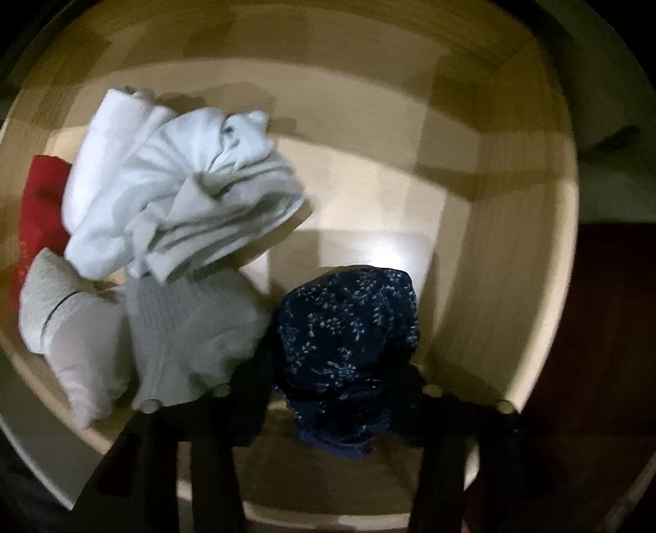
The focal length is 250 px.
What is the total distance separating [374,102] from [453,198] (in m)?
0.091

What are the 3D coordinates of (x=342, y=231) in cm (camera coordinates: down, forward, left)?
(-3.1, 16.0, -1.1)

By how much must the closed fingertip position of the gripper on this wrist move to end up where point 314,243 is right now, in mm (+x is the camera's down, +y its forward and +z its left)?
(-59, 30, 8)

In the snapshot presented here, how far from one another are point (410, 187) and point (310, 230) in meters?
0.075

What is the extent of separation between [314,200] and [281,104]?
7.8 centimetres

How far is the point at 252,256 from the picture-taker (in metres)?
0.158

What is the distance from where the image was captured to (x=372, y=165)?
0.156m

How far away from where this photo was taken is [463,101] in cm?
14.8

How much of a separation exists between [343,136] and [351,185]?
0.036m

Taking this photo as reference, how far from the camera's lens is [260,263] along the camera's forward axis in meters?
0.159

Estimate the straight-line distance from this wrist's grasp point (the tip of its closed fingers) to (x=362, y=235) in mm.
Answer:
76

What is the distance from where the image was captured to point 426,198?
0.527 feet

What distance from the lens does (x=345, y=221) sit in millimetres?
159

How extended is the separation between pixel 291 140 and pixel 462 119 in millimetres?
138

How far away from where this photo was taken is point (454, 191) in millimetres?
161

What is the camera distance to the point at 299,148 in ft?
0.496

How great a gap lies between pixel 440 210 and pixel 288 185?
11.0cm

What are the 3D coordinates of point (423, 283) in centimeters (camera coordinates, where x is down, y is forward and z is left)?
(0.3, 16.7, -6.8)

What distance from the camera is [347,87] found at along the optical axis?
146 millimetres

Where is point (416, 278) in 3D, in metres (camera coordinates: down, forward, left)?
(-0.001, 0.167, -0.063)

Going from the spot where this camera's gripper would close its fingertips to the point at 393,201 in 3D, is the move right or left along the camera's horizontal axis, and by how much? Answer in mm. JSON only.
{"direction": "right", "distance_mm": 44}
